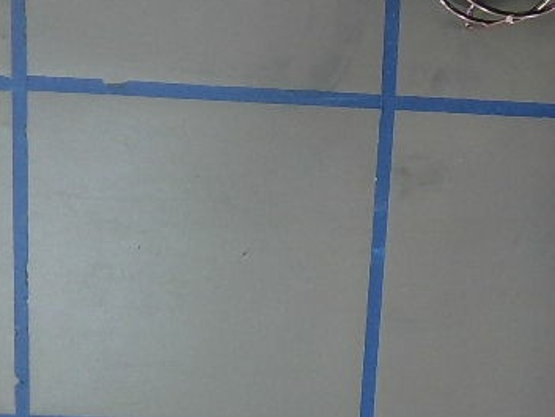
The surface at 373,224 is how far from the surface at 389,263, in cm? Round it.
3cm
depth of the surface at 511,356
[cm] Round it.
51cm
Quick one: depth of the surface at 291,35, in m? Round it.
0.48m
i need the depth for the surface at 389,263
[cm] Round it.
50cm
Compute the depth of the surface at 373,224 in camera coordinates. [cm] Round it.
50cm
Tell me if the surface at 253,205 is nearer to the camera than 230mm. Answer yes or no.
no
